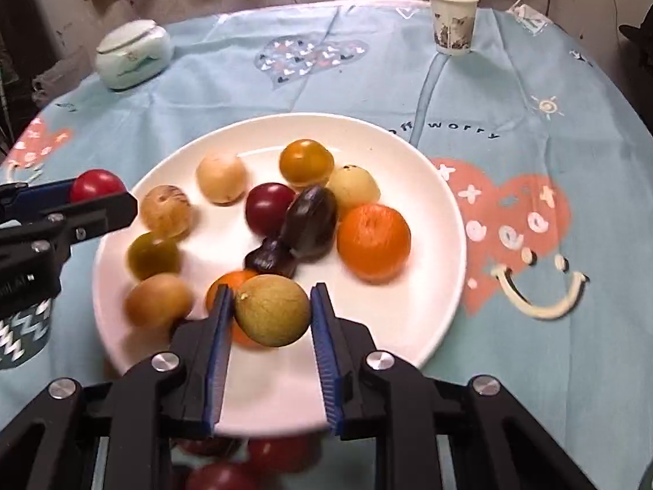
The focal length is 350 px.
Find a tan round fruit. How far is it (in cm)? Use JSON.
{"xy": [273, 310], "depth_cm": 10.9}
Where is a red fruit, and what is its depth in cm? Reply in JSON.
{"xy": [95, 184], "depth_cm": 16.6}
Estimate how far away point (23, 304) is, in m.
0.086
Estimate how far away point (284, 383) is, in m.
0.184
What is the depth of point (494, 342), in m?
0.174
